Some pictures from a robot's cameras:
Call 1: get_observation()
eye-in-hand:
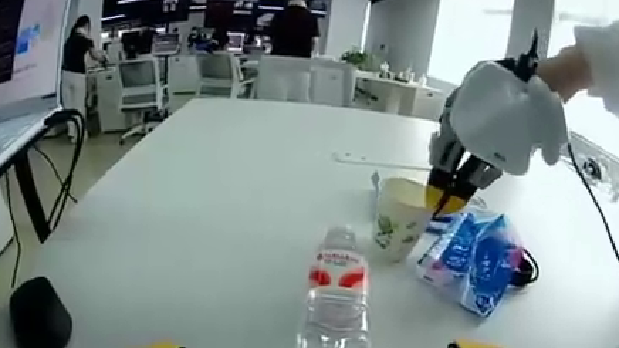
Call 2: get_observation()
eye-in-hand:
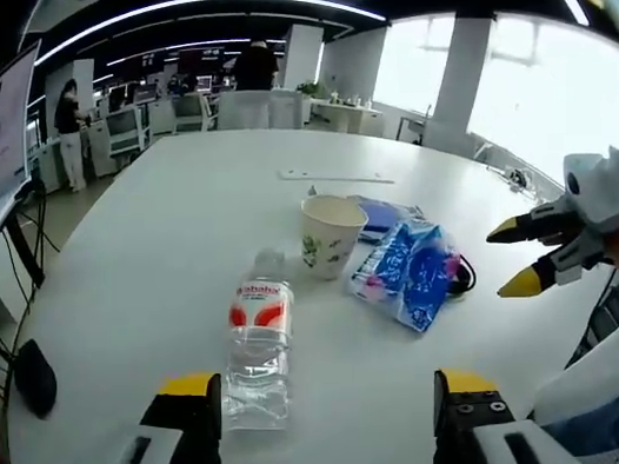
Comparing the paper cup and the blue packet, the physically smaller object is the paper cup.
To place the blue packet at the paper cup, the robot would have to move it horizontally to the left in the image.
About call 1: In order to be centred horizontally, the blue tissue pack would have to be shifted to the left.
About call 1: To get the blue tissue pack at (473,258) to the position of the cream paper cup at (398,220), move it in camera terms 8.9 centimeters left, 4.2 centimeters up and 1.0 centimeters forward.
